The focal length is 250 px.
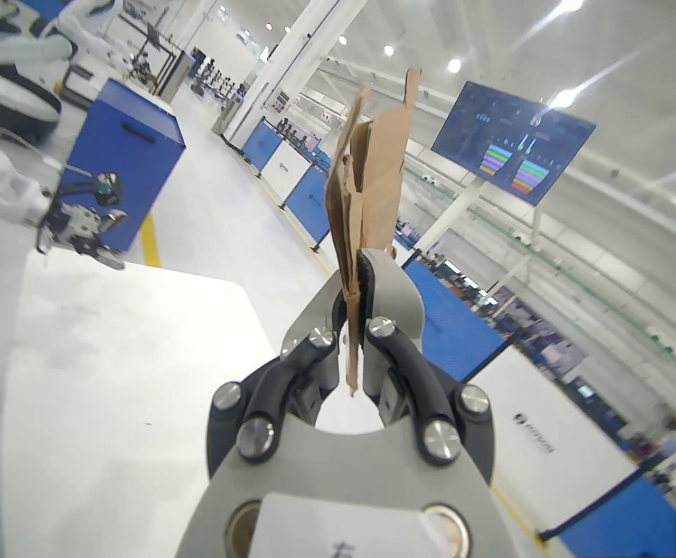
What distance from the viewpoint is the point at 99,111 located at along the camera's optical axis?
1075 millimetres

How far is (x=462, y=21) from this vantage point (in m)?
3.435

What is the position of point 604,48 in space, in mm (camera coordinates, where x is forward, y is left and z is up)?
(2498, -2831, 2410)

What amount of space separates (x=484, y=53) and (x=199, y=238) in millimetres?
4631

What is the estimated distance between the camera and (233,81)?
5.768 metres

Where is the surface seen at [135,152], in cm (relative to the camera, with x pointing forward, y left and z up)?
(126.1, 112.5, 60.4)

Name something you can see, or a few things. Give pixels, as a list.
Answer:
- carton (363, 180)

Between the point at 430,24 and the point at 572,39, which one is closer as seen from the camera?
the point at 572,39

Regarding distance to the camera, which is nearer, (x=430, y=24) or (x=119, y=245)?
(x=119, y=245)

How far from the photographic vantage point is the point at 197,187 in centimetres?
343.9

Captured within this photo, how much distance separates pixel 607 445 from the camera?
2005 mm

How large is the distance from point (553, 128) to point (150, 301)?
155.70 inches

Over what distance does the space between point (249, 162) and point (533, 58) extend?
5.553 metres

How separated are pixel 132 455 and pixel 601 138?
5256 millimetres

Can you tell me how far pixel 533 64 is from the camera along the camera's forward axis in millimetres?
3206

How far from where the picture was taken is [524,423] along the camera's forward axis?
2.387 m

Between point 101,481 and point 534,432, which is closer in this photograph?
point 101,481

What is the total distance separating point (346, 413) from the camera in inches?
75.12
